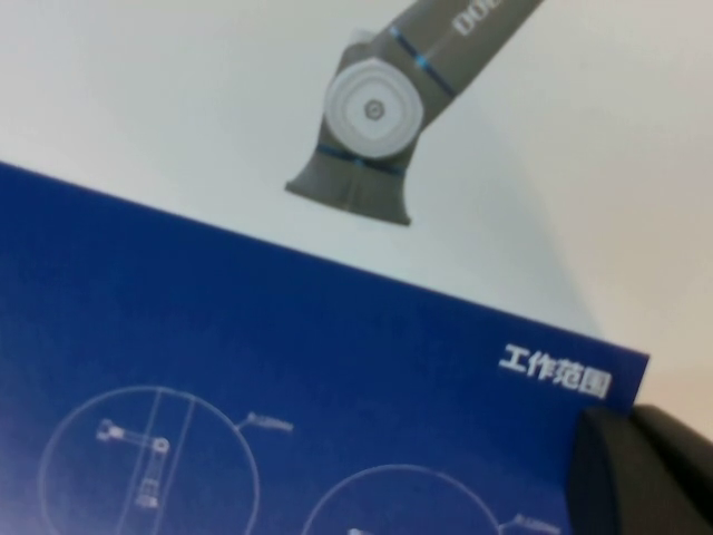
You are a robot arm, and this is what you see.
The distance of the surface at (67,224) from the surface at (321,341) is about 5.2 centimeters.
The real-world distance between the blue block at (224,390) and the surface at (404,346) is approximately 3.5 centimeters.
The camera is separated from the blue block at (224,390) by 12.8 centimeters.
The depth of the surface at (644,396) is 12.3 centimeters.
